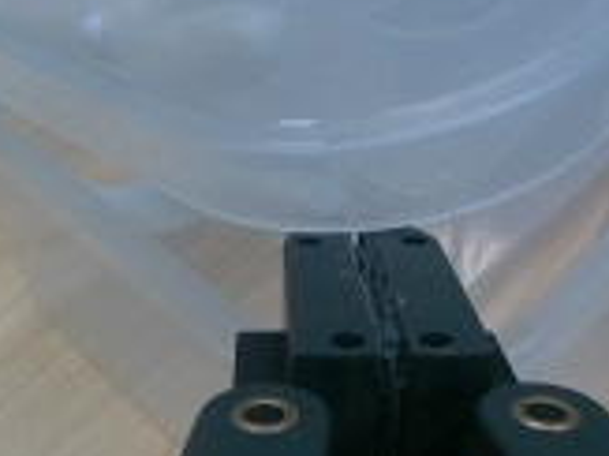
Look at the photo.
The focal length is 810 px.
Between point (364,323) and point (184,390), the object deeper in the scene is point (184,390).
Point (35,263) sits 25.1 cm from the camera.
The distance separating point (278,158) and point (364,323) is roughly 3.2 cm.
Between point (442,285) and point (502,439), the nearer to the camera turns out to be point (502,439).
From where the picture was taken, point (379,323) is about 9.5 cm away.
